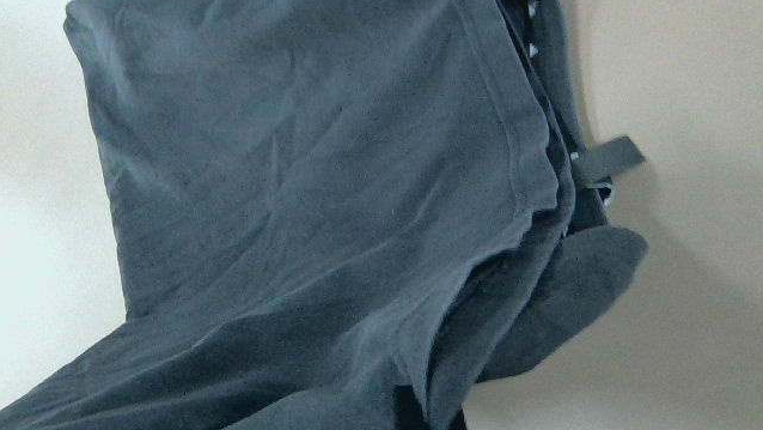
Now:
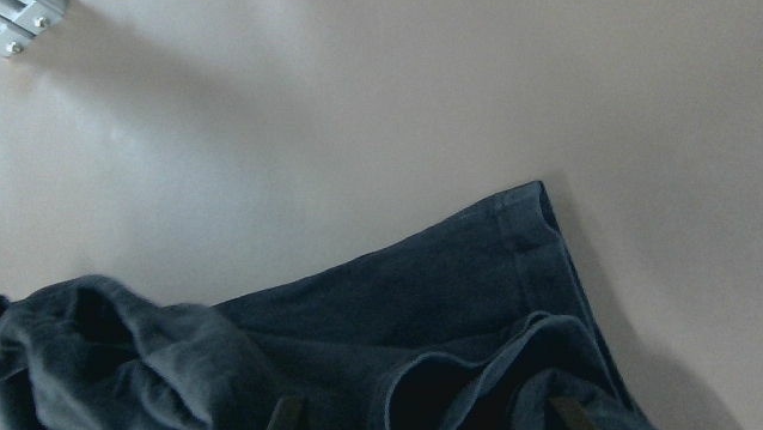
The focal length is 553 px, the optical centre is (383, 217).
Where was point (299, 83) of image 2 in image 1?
out of view
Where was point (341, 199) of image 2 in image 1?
out of view
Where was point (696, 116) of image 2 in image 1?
out of view
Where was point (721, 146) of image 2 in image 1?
out of view
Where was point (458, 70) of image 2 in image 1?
out of view
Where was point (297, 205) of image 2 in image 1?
out of view
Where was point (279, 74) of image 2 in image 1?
out of view
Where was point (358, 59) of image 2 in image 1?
out of view
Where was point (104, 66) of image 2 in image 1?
out of view
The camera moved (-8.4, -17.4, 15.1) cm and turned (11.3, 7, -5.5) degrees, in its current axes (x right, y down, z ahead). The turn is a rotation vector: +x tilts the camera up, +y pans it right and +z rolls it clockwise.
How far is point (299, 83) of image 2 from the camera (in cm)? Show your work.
Same point in image 1: out of view, so can't triangulate
Depth ≈ 31.8 cm
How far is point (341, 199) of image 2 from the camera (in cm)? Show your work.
Same point in image 1: out of view, so can't triangulate
Depth ≈ 28.8 cm
